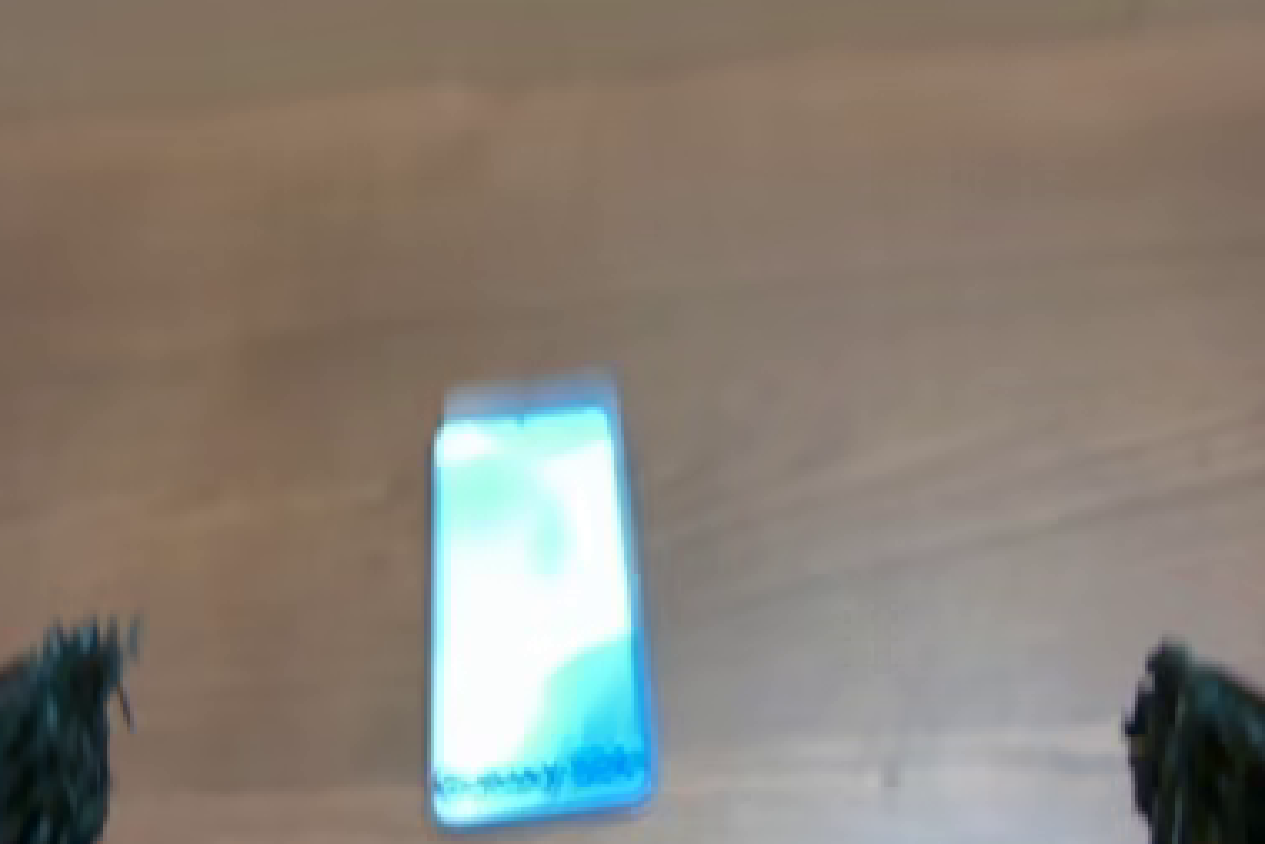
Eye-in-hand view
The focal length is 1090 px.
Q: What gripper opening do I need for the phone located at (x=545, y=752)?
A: ~7.5 cm
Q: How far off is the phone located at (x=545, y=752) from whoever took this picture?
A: ~36.1 cm
